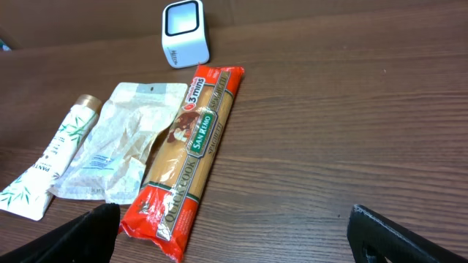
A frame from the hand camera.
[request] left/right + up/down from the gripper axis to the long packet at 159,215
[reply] 3.2 inches to the left, 4.9 inches down
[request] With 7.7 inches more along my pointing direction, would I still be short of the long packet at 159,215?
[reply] No
